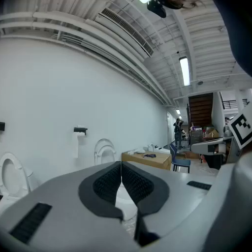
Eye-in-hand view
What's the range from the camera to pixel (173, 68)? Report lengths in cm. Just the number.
171.8
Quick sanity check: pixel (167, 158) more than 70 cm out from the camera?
yes
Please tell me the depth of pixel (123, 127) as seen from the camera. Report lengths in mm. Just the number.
1537
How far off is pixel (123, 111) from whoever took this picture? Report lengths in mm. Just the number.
1556
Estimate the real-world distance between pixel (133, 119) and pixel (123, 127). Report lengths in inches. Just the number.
15.2
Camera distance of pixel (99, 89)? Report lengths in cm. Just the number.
118.2
